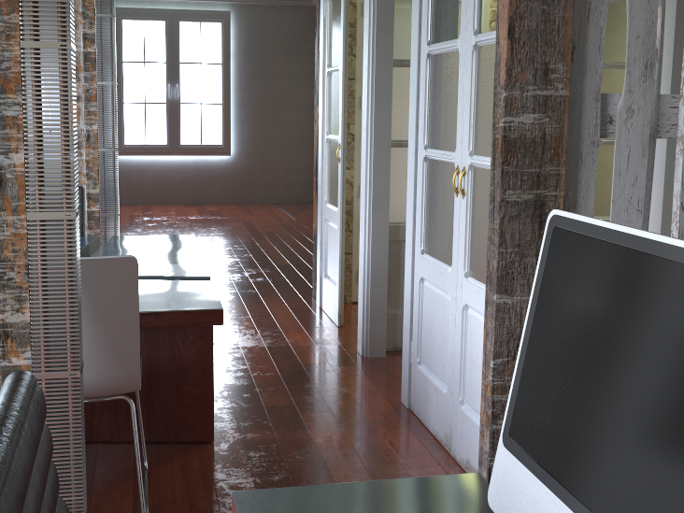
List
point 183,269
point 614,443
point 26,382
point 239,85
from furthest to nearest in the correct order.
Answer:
point 239,85, point 183,269, point 26,382, point 614,443

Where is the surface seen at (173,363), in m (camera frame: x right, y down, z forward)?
(-0.67, 0.42, 3.30)

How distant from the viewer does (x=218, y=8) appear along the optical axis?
11243 mm

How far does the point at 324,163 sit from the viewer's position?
5444 millimetres

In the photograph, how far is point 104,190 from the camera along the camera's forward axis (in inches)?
196

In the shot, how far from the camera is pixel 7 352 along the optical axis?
200 cm

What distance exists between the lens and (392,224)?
180 inches

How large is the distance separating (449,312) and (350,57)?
2.75 meters

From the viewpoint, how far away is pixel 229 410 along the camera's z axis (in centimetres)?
373

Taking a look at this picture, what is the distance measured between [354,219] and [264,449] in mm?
2641

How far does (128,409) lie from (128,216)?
7175 millimetres

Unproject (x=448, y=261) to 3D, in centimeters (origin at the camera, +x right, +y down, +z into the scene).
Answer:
(42, 2, 331)

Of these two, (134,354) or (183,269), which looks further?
(183,269)

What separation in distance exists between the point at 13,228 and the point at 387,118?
270 centimetres

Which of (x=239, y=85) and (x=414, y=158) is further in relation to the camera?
(x=239, y=85)

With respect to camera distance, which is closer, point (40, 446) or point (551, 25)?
point (40, 446)

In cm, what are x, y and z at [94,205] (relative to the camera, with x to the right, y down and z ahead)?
(-151, -31, 499)

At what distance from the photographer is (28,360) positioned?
201 cm

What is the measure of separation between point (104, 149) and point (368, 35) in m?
1.77

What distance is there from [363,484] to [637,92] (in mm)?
1382

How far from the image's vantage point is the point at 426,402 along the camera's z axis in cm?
357

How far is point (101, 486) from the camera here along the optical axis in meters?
2.96

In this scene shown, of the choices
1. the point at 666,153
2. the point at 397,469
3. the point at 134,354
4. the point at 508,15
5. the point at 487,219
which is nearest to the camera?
the point at 508,15
